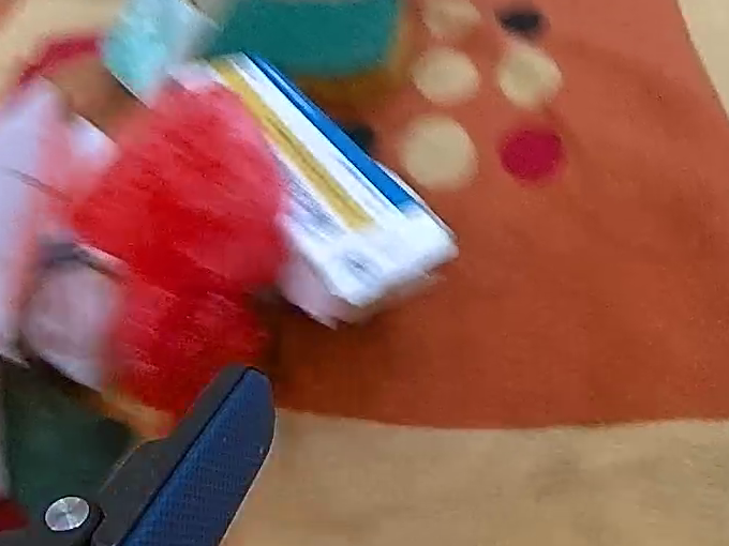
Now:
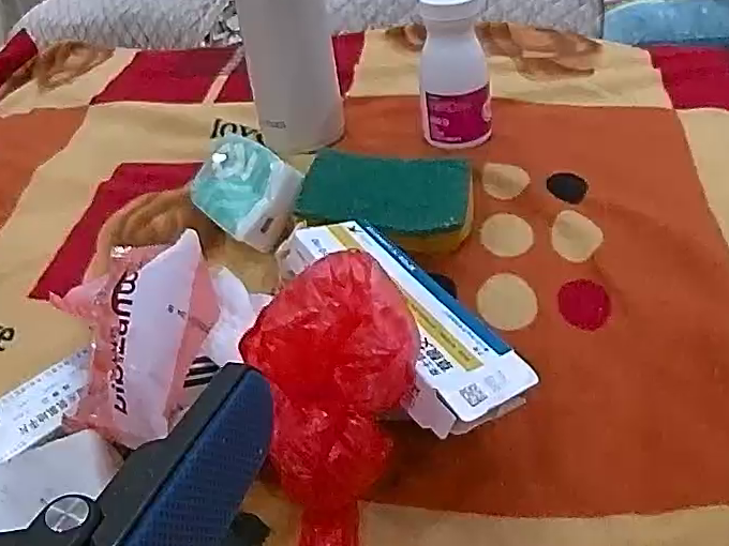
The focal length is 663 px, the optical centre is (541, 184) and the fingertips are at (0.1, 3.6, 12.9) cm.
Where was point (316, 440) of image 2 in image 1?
[160, 327]
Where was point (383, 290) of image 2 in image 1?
[252, 136]
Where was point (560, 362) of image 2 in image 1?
[496, 226]
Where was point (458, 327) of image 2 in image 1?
[357, 181]
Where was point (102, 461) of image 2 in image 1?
out of view
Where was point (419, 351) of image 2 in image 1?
[297, 211]
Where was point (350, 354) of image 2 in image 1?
[197, 215]
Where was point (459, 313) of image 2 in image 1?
[363, 165]
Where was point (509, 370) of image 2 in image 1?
[413, 234]
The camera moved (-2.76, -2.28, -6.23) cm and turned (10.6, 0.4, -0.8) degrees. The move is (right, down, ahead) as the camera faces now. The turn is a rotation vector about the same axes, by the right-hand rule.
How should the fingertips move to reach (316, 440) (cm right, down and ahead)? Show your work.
In image 1: (160, 327)
Lens distortion: too large to triangulate
Estimated depth ≈ 20.7 cm
Right of the camera ≈ -7.7 cm
Down from the camera ≈ 8.8 cm
Offset = (right, down, depth) - fingertips = (-7.7, 8.8, 20.7) - (0.1, 3.6, 12.9) = (-7.8, 5.2, 7.8) cm
Between the fingers? no
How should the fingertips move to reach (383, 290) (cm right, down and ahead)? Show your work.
In image 1: (252, 136)
Lens distortion: too large to triangulate
Estimated depth ≈ 23.7 cm
Right of the camera ≈ -5.8 cm
Down from the camera ≈ 3.9 cm
Offset = (right, down, depth) - fingertips = (-5.8, 3.9, 23.7) - (0.1, 3.6, 12.9) = (-5.9, 0.3, 10.8) cm
Between the fingers? no
